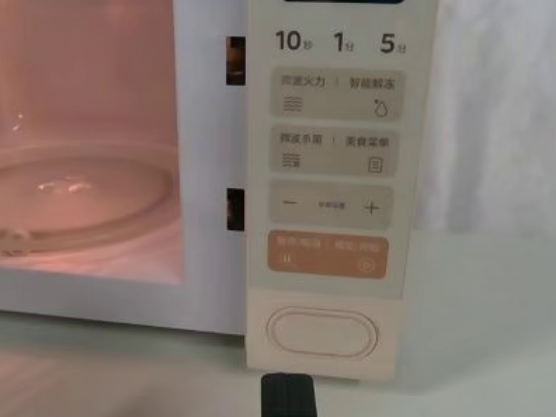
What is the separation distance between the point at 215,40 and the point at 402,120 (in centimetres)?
9.0

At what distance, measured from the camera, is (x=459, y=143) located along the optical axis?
0.577 meters

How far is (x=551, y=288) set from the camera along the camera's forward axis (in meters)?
0.433

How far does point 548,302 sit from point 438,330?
0.328ft

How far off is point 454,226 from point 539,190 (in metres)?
0.093

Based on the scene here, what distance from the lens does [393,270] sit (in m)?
0.276

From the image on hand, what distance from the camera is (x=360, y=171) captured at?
0.258m

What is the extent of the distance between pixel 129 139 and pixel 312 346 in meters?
0.359

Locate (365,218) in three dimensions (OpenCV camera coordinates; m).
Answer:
(0.042, 0.005, 0.267)

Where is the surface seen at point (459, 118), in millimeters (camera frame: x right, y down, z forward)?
(185, -92, 567)

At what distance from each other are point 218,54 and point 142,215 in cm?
19.2

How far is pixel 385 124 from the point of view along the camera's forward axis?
0.248 metres

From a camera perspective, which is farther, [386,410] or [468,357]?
[468,357]

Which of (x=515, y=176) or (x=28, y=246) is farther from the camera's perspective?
(x=515, y=176)

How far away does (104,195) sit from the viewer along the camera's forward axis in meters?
0.437

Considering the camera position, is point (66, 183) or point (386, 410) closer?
point (386, 410)

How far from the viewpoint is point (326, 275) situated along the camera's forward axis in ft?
0.922

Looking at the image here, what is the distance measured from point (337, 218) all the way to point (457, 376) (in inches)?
5.44

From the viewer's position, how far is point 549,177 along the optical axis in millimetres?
573

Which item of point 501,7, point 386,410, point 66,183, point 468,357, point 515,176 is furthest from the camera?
point 515,176

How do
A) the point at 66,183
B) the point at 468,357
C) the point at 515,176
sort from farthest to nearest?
1. the point at 515,176
2. the point at 66,183
3. the point at 468,357

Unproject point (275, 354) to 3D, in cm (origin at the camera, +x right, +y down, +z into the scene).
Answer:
(-0.1, 8.0, 30.4)

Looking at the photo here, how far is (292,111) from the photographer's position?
0.251 m
